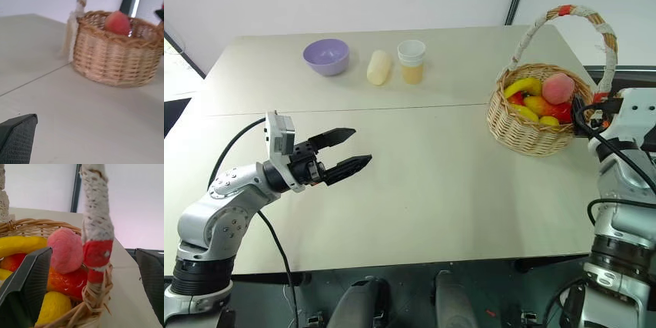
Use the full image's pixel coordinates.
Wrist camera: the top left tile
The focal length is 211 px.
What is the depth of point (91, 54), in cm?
41.0
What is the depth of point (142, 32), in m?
0.531
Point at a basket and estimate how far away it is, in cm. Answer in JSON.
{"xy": [117, 53], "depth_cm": 39.1}
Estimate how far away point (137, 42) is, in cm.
38.6
